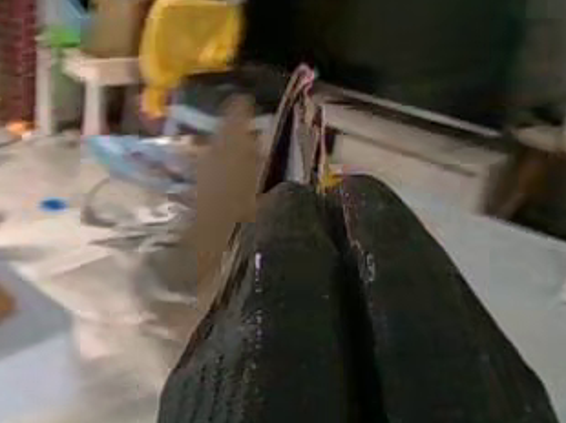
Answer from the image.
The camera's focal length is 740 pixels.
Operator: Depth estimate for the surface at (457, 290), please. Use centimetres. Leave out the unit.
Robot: 7.1
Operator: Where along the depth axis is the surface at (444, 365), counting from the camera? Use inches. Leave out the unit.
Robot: 2.5
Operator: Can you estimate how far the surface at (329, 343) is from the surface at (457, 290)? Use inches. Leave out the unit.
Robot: 0.6
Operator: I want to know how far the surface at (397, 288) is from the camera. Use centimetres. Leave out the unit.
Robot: 6.9
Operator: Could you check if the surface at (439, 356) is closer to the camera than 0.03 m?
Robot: no
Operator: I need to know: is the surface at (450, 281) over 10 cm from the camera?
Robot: no
